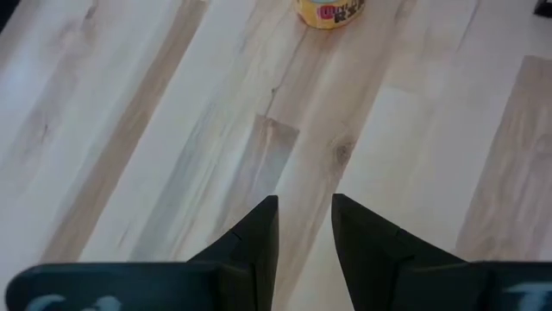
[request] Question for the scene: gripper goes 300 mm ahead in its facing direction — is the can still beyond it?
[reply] No.
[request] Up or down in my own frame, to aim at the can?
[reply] Up.
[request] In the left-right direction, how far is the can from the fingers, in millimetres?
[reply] 27 mm to the right.
